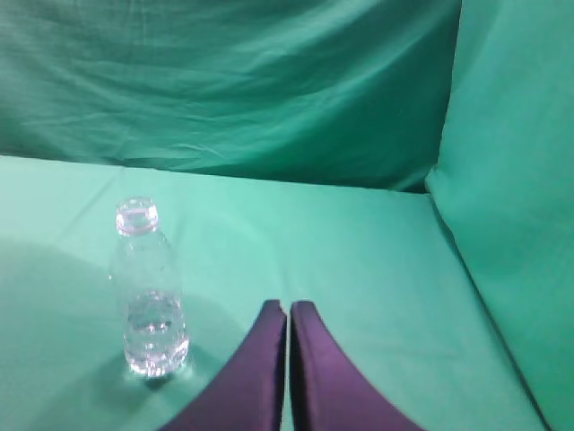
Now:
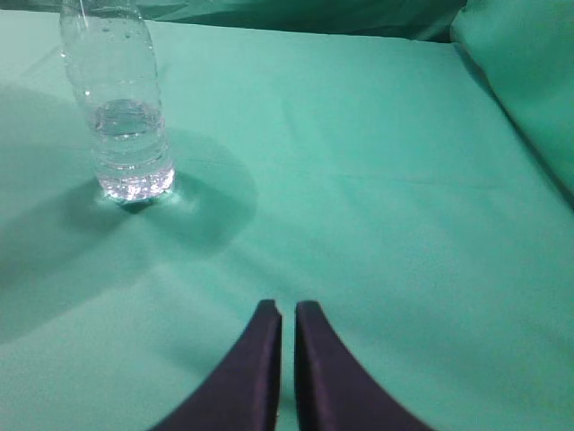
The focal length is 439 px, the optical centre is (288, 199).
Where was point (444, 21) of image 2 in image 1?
[419, 174]
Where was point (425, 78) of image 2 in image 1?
[402, 235]
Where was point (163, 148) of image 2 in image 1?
[181, 332]
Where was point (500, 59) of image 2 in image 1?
[461, 229]
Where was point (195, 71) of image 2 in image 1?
[206, 228]
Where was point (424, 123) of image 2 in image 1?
[400, 286]
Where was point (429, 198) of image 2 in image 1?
[401, 372]
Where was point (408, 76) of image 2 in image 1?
[387, 233]
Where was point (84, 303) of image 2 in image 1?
out of view
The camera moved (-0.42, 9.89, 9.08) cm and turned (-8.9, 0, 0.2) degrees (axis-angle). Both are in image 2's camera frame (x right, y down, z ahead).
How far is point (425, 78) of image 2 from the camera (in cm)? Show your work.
Match in image 1: (402, 235)
Lens distortion: small
Corrected for the turn = (402, 235) rotated by (8.9, 0, -0.2) degrees = (402, 166)
Shift in y = 166 − 78 = 88 px
Pixels from centre = 166 − 199 = -33 px
Depth = (focal length × move down − pixels from centre × move ahead) ÷ shift = (439 × 9.89 − (-33) × 9.08) ÷ 88 = (4341.71 − (-299.64)) ÷ 88 = 4641.35 ÷ 88 = 52.7 cm
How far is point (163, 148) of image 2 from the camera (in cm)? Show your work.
Match in image 1: (181, 332)
Lens distortion: small
Corrected for the turn = (181, 332) rotated by (8.9, 0, -0.2) degrees = (185, 261)
Shift in y = 261 − 148 = 113 px
Pixels from centre = 261 − 199 = 62 px
Depth = (focal length × move down − pixels from centre × move ahead) ÷ shift = (439 × 9.89 − 62 × 9.08) ÷ 113 = (4341.71 − 562.96) ÷ 113 = 3778.75 ÷ 113 = 33.4 cm
